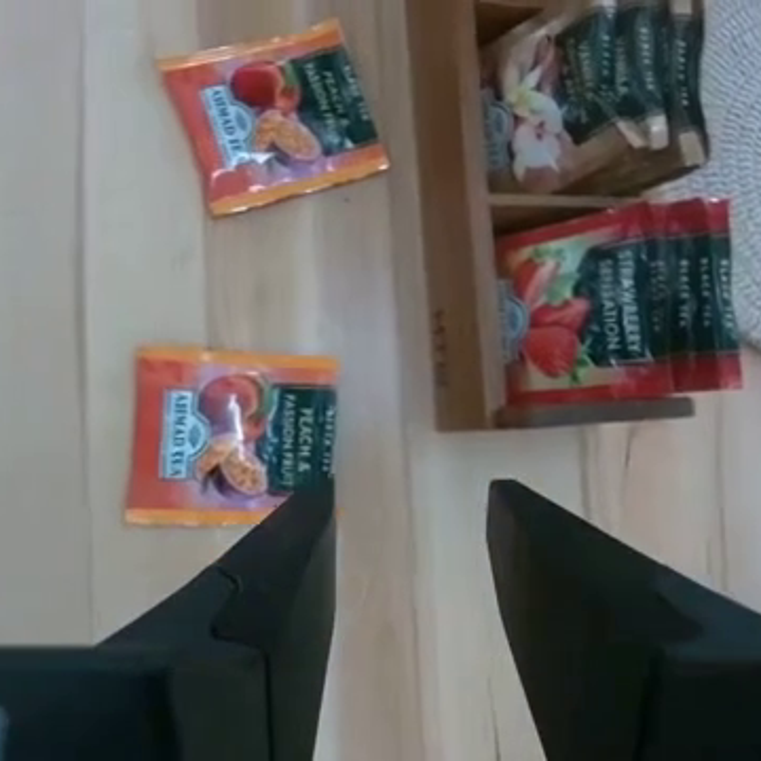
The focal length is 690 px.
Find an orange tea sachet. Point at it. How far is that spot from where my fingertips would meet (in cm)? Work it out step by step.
Where the fingertips would meet: pixel (412, 502), depth ≈ 10.9 cm
Orange tea sachet: pixel (267, 96), depth ≈ 27.1 cm
Ahead = object depth − fingertip depth = 27.1 − 10.9 = 16.2 cm
Right of the fingertips ≈ -4.2 cm
Down from the fingertips ≈ -13.4 cm
Total distance = √(ahead² + right² + down²) = √(16.2² + (-4.2)² + (-13.4)²) = 21.4 cm
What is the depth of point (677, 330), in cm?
23.2
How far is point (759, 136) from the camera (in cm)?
32.3
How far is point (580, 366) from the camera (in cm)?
24.1
